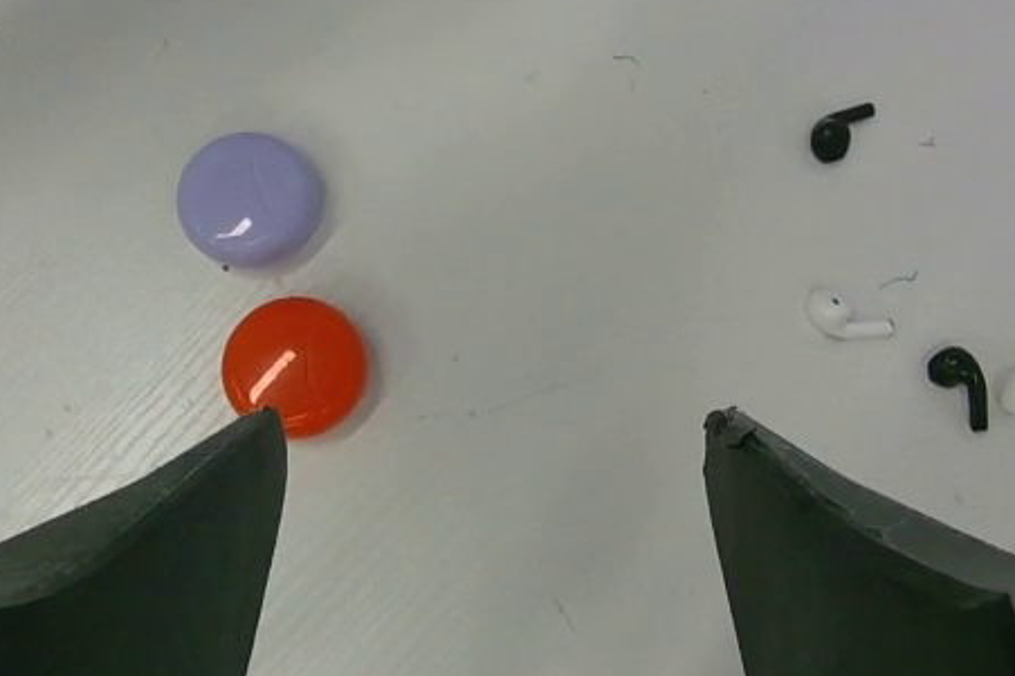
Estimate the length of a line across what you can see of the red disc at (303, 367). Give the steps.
Physical span ≈ 4.9 cm
Edges: (233, 334), (362, 396)
Span in pixels = sqrt((362 - 233)^2 + (396 - 334)^2) = 143 px
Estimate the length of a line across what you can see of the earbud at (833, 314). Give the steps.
Physical span ≈ 3.0 cm
Edges: (807, 301), (879, 339)
Span in pixels = sqrt((879 - 807)^2 + (339 - 301)^2) = 81 px
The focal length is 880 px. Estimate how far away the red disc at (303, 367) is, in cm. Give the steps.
Depth = focal length * physical span / span in pixels = 880 * 4.9 / 143 = 30.2 cm
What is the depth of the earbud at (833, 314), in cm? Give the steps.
Depth = focal length * physical span / span in pixels = 880 * 3.0 / 81 = 32.6 cm
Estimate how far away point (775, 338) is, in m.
0.33
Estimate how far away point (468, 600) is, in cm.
30.0
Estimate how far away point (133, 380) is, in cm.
30.8
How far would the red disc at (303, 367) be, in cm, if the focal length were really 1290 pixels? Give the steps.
Depth = focal length * physical span / span in pixels = 1290 * 4.9 / 143 = 44.2 cm
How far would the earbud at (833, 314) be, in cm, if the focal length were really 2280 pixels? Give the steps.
Depth = focal length * physical span / span in pixels = 2280 * 3.0 / 81 = 84.4 cm
